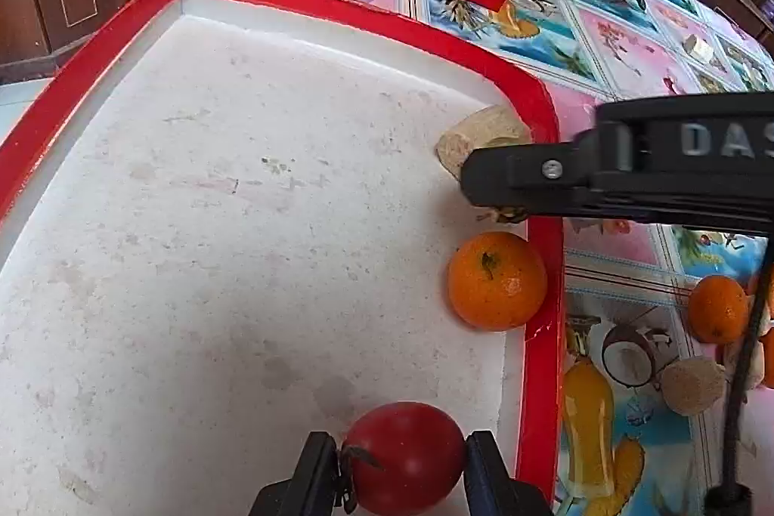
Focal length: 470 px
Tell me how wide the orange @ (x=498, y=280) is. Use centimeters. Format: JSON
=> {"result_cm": 4}
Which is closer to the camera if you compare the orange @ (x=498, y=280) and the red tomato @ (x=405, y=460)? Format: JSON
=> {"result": "red tomato"}
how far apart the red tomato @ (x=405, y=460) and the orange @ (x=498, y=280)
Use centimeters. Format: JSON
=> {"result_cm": 7}
